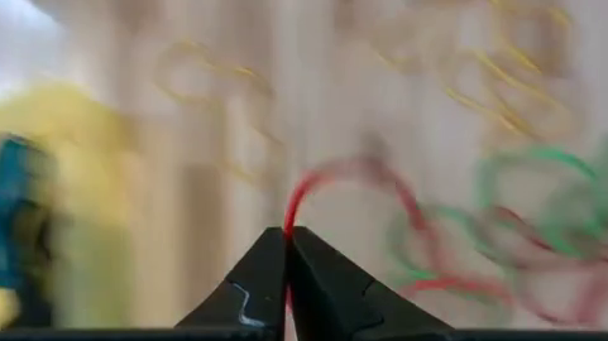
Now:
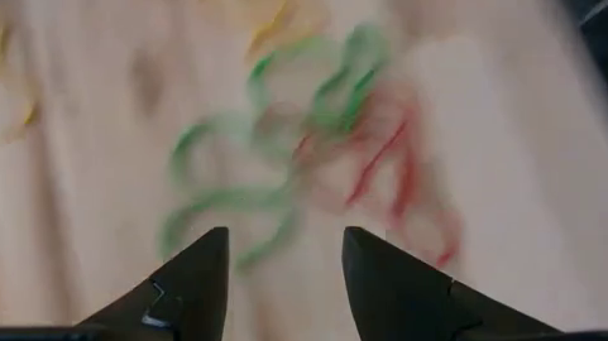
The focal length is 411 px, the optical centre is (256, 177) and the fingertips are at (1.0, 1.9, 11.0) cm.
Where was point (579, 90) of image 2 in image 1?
out of view
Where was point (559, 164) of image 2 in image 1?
out of view
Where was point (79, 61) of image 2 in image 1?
[317, 126]
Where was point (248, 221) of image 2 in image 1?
[455, 309]
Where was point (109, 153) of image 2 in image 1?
[334, 216]
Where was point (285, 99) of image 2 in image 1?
[515, 198]
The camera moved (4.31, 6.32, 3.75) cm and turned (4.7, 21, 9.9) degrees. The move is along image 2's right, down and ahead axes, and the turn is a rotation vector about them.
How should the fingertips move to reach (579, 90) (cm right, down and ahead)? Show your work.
In image 1: out of view, so can't triangulate
Depth ≈ 23.9 cm
Right of the camera ≈ 19.1 cm
Down from the camera ≈ -5.2 cm
Offset = (right, down, depth) - fingertips = (19.1, -5.2, 23.9) - (1.0, 1.9, 11.0) = (18.1, -7.1, 12.9) cm
Between the fingers? no
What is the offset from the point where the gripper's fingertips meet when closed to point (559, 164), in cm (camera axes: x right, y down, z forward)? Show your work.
In image 1: out of view, so can't triangulate
Depth ≈ 23.0 cm
Right of the camera ≈ 17.2 cm
Down from the camera ≈ -0.7 cm
Offset = (right, down, depth) - fingertips = (17.2, -0.7, 23.0) - (1.0, 1.9, 11.0) = (16.2, -2.6, 12.0) cm
Between the fingers? no
